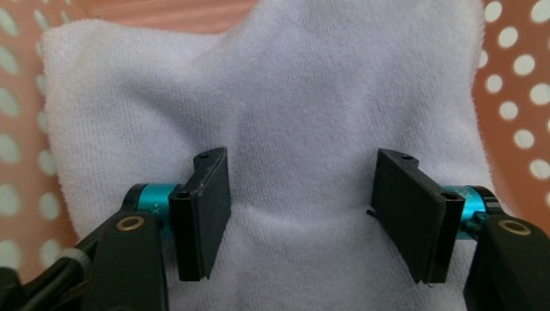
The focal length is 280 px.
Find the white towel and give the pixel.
[286, 97]
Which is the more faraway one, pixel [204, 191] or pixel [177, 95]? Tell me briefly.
Pixel [177, 95], by depth.
